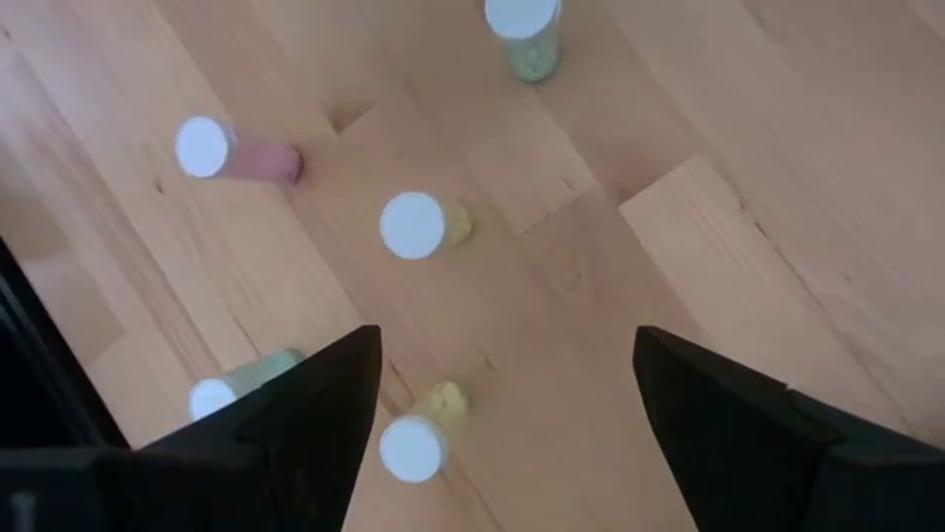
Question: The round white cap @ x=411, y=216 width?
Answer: ~1.0 inches

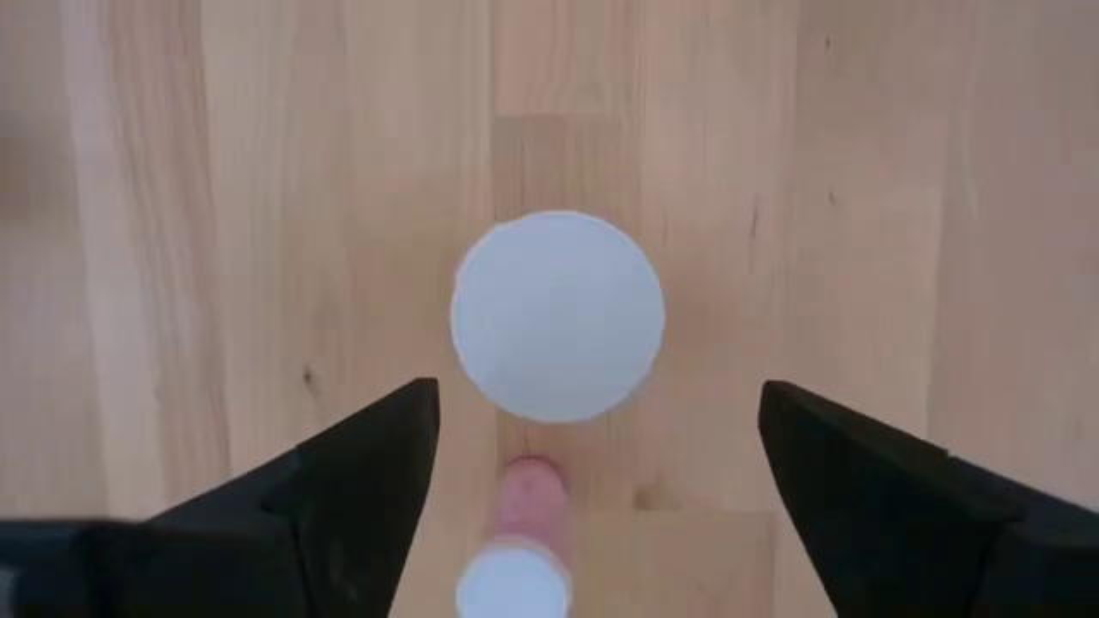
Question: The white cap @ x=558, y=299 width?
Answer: ~1.7 inches

